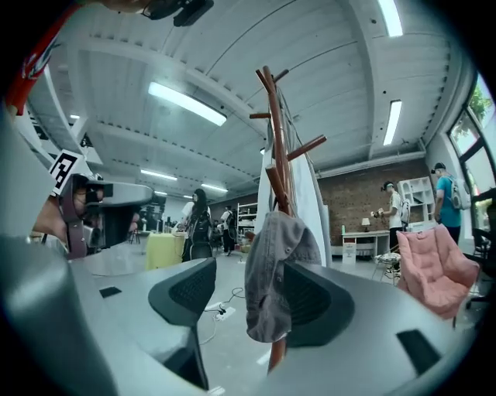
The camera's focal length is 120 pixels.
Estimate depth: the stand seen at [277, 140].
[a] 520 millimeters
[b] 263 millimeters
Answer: b
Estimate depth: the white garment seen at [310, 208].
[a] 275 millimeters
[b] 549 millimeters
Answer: a
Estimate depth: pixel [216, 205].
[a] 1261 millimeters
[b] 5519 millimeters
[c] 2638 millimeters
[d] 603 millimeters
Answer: b
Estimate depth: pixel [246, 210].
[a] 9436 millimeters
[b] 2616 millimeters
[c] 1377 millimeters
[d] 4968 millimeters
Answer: d
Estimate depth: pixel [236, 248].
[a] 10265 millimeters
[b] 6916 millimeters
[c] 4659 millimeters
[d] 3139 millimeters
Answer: c
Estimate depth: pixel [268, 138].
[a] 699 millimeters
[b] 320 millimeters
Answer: b
